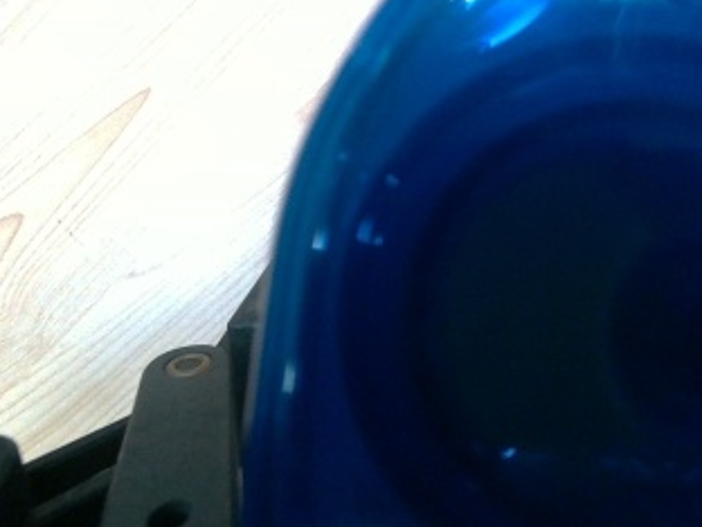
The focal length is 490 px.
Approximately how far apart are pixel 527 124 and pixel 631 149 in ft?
0.13

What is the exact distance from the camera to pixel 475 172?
0.566 feet

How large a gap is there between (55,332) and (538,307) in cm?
18.6

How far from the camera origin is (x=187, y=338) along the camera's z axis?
0.20m

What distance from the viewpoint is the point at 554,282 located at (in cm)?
17.0

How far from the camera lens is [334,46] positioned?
0.19 meters

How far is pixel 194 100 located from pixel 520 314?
0.15 m

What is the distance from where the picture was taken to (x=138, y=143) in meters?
0.20

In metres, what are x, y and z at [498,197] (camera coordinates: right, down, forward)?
(0.053, -0.024, 0.172)

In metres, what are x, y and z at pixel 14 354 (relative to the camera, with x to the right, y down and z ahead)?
(-0.132, 0.036, 0.204)

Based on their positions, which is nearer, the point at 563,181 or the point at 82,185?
the point at 563,181

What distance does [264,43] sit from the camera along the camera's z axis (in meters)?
0.20

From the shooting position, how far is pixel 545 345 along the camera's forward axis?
0.553 ft

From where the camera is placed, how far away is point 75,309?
0.662 ft

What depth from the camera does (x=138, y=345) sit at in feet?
0.65

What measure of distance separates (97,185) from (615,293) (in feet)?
0.67

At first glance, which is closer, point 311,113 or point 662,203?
point 662,203

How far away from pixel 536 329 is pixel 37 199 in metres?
0.20

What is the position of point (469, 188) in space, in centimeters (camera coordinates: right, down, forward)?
(4.3, -2.7, 17.3)

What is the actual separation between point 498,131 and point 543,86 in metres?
0.02

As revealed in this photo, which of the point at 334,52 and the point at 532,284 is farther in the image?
the point at 334,52
